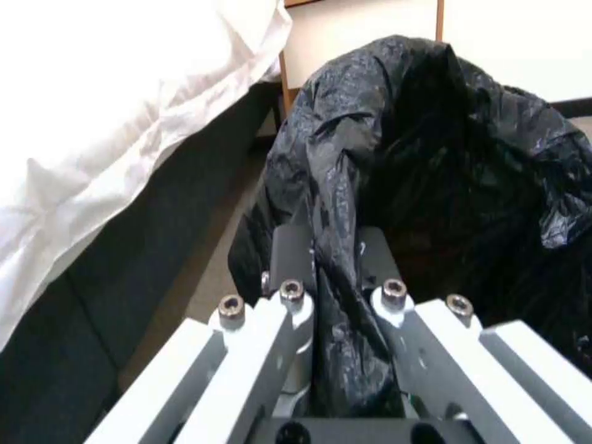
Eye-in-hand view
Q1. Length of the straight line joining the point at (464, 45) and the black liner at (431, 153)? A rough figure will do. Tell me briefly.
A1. Around 41 in.

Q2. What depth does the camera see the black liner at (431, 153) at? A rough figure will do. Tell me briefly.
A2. Roughly 7 in from the viewpoint.

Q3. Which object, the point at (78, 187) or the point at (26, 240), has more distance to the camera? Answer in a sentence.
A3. That's the point at (78, 187).

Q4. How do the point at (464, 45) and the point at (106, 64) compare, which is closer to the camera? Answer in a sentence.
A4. The point at (106, 64) sits closer.

